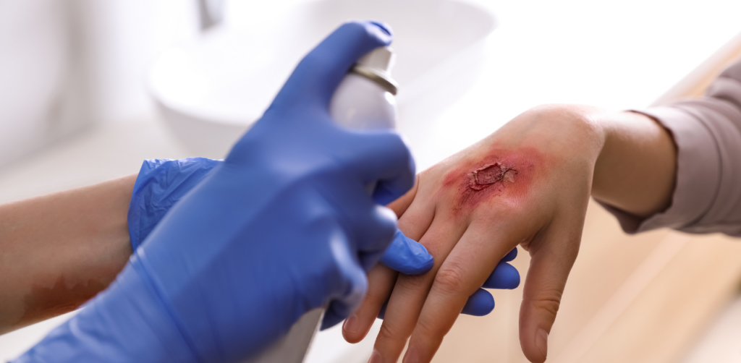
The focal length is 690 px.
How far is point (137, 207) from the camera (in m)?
0.36
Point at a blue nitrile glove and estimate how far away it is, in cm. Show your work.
Position in the image: (193, 170)
Endpoints: (134, 184), (517, 285)
Size in pixels = sqrt((517 - 134)^2 + (285 - 184)^2) = 396 px
Real size ≈ 20.6 cm
Distance from the camera = focal length * real size / size in pixels = 690 * 20.6 / 396 = 35.9 cm
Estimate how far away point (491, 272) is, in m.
0.37
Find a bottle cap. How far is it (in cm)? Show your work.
Position in the image: (378, 68)
Endpoints: (366, 54), (397, 90)
Size in pixels = sqrt((397 - 366)^2 + (90 - 54)^2) = 48 px
Real size ≈ 1.9 cm
Distance from the camera = focal length * real size / size in pixels = 690 * 1.9 / 48 = 27.3 cm
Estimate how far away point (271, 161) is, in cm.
26.2
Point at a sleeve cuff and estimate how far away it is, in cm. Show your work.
Position in the image: (687, 173)
Endpoints: (667, 225), (697, 117)
Size in pixels = sqrt((697 - 667)^2 + (225 - 117)^2) = 112 px
Real size ≈ 7.5 cm
Distance from the camera = focal length * real size / size in pixels = 690 * 7.5 / 112 = 46.2 cm
